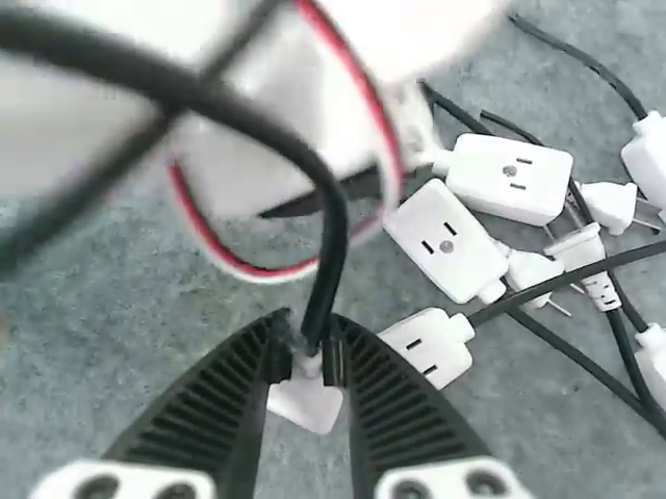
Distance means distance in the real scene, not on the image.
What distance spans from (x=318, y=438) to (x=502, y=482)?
14.2cm

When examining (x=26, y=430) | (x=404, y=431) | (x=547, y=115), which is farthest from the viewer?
(x=547, y=115)

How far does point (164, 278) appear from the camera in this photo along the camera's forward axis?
0.204 meters

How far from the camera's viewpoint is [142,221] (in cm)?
20.6

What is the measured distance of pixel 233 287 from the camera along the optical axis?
207 millimetres

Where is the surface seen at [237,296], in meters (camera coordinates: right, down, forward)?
(-0.040, 0.023, 0.206)

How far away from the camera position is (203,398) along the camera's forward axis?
94 millimetres

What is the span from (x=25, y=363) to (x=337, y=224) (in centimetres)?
16.0

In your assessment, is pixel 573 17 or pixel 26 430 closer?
pixel 26 430

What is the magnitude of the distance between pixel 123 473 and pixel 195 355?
0.432 feet

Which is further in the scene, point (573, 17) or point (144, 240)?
point (573, 17)

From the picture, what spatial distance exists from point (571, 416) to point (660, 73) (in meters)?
0.182

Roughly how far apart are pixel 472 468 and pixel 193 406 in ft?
0.172

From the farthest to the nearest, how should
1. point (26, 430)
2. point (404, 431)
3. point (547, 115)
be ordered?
point (547, 115)
point (26, 430)
point (404, 431)

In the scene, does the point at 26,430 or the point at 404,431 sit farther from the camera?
the point at 26,430

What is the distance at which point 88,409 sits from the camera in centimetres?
19.5

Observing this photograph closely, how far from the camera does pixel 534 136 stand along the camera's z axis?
22.9cm

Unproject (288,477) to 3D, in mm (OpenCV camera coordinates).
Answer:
(-17, 99, 201)

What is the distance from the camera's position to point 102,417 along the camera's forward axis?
7.66 inches

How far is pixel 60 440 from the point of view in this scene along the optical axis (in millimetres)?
192

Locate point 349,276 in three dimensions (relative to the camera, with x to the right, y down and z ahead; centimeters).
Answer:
(0.9, 1.4, 21.3)

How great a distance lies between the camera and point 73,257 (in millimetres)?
201

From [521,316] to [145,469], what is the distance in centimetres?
18.0
